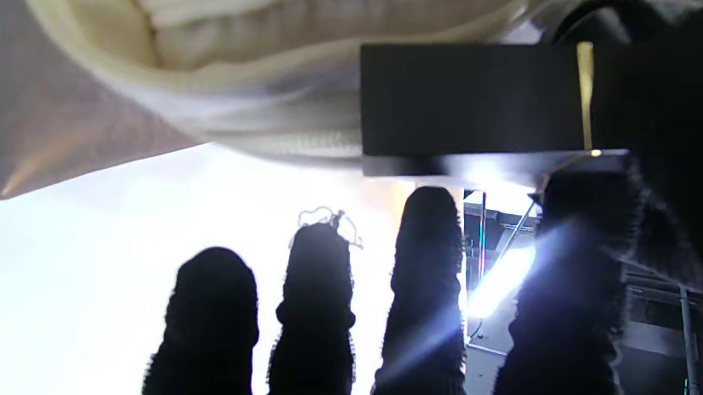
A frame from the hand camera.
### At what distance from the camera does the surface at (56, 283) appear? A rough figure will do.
It's roughly 43 cm from the lens.

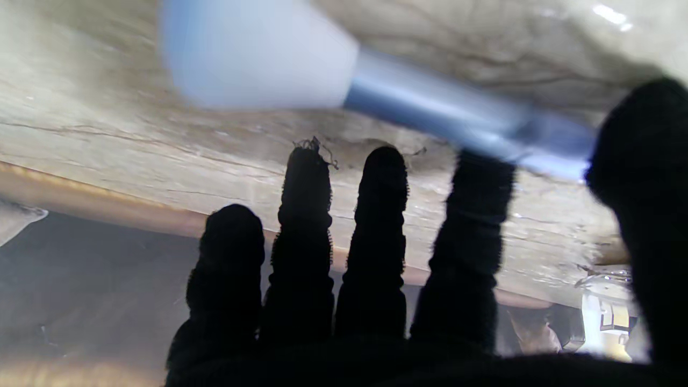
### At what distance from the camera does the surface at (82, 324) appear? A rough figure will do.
It's roughly 29 cm from the lens.

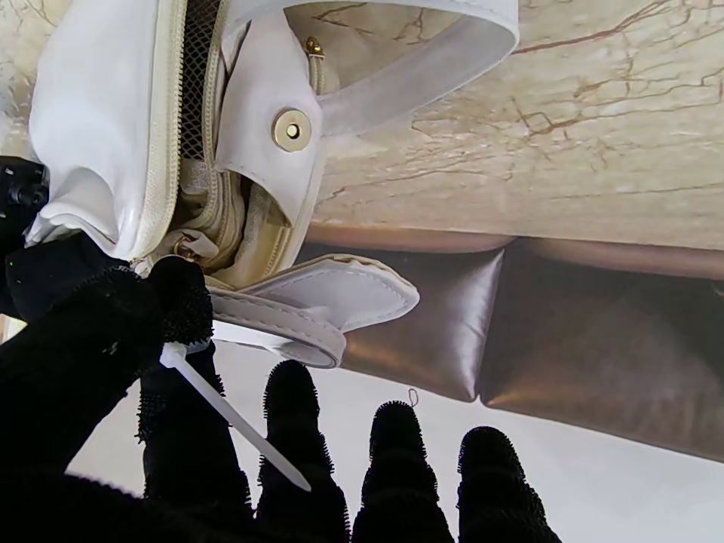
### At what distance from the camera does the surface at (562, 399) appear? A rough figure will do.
It's roughly 50 cm from the lens.

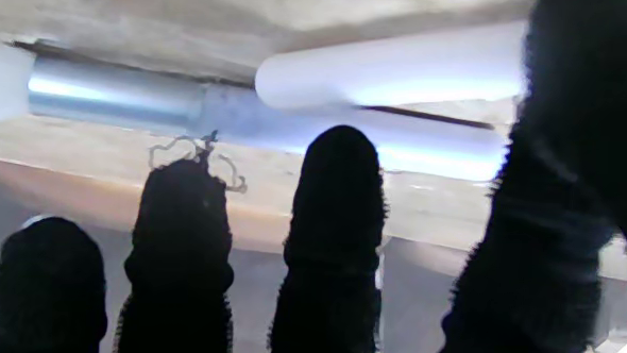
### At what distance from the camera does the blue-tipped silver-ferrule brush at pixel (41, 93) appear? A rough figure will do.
It's roughly 13 cm from the lens.

